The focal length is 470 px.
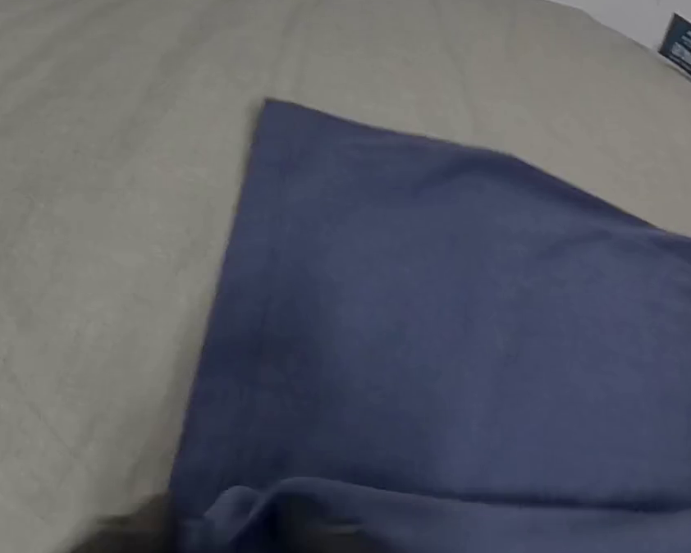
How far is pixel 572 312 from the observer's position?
215mm

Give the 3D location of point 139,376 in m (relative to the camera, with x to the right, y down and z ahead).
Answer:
(-0.069, 0.034, 0.144)

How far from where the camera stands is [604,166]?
0.334 metres

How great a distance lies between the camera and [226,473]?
0.133 metres

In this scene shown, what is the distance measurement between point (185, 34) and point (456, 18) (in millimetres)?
320

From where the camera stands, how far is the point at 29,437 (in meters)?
0.120

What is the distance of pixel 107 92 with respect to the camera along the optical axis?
0.236 m

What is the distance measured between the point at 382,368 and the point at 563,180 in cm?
20.9

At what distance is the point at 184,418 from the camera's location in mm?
140

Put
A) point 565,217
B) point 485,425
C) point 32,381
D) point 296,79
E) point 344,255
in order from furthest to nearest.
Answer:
point 296,79 → point 565,217 → point 344,255 → point 485,425 → point 32,381

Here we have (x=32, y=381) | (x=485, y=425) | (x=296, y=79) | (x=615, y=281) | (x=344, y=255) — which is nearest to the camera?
(x=32, y=381)

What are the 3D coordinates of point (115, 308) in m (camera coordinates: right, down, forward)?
(-0.084, 0.012, 0.157)

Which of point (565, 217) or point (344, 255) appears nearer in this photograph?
point (344, 255)

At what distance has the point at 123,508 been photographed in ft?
0.384

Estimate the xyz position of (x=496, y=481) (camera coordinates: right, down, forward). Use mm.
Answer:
(57, 71, 153)

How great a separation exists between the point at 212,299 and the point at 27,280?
2.99 inches

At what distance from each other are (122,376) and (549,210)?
23.8 cm

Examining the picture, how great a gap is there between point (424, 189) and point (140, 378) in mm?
166

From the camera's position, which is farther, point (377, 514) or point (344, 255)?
point (344, 255)

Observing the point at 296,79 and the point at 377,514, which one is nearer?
the point at 377,514

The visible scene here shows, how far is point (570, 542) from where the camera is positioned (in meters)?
0.144

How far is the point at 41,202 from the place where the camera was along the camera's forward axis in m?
0.176

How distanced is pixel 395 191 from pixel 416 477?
13.7 cm
